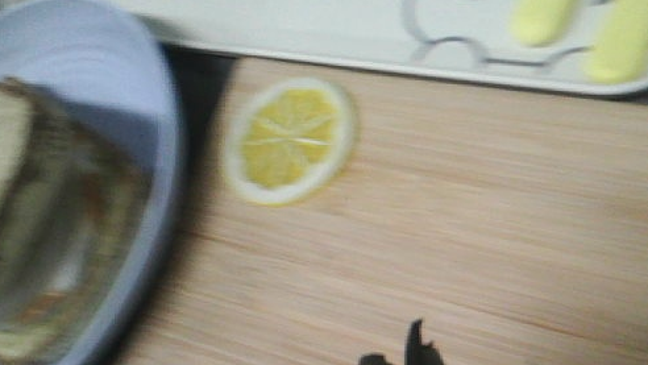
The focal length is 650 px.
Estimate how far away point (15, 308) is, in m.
0.263
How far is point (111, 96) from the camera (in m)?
0.323
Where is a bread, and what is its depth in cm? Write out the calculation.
Pixel: (58, 200)
Edge pixels: (59, 107), (59, 356)
Span in pixels = 356 − 107 = 249 px
Real span ≈ 10.4 cm
Distance from the camera = focal length × real span ÷ span in pixels = 650 × 10.4 ÷ 249 = 27.1 cm
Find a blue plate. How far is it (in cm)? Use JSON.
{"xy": [75, 48], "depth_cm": 33.3}
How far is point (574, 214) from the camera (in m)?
0.232
